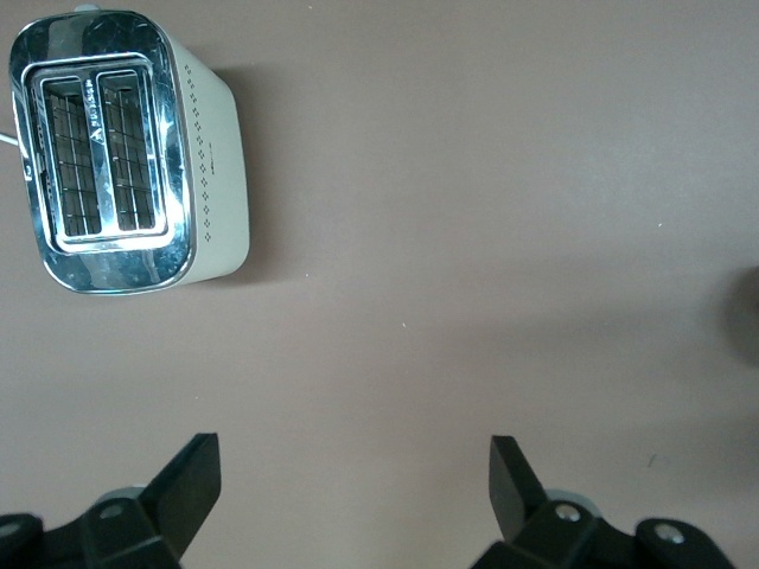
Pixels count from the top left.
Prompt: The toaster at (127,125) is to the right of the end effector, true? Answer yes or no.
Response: No

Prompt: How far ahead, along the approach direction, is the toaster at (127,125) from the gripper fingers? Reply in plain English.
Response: Measured along the approach axis, the fingertips are short of the toaster at (127,125) by 28.8 centimetres.

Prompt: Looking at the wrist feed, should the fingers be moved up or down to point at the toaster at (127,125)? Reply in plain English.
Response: For the jaws to point directly at the toaster at (127,125), the camera frame direction is up.

